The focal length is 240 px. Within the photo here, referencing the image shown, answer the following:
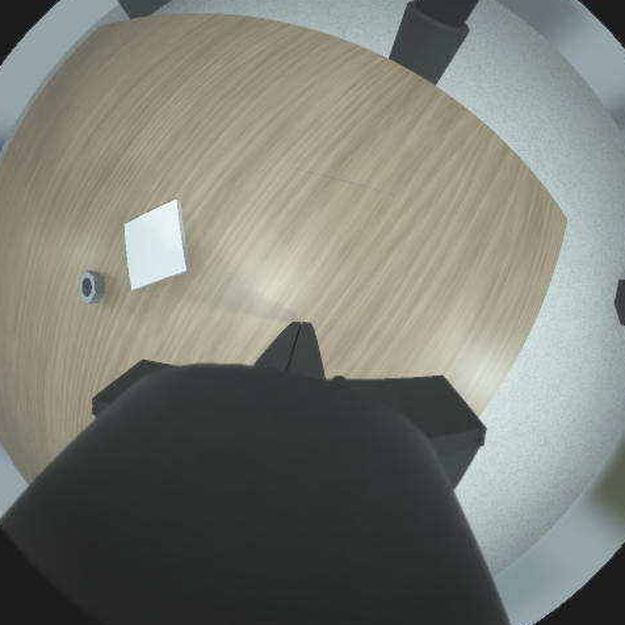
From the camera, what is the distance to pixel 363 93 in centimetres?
14.3

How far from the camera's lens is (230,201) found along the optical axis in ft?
0.508

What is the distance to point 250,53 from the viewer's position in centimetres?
13.6

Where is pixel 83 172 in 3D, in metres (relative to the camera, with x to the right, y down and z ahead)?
(-0.253, -0.144, 0.149)

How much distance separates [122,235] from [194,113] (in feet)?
0.406

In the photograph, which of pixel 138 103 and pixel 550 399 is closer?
pixel 138 103

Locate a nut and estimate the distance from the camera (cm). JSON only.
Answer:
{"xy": [97, 286], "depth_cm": 15.3}

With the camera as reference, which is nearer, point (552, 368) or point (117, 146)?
point (117, 146)

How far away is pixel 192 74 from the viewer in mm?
139

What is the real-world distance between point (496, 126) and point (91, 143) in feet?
5.056

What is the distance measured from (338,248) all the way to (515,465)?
1779mm

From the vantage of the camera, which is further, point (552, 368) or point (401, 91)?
point (552, 368)

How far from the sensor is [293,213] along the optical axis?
156 mm

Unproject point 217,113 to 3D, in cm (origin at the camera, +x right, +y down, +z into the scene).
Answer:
(-8.2, -16.5, 14.6)

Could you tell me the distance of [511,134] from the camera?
0.732 m

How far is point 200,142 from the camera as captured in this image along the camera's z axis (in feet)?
0.489

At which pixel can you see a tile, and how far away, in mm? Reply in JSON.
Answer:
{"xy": [156, 246], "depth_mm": 152}

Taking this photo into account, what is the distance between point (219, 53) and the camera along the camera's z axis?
0.135 metres

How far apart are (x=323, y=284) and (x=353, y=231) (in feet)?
0.135
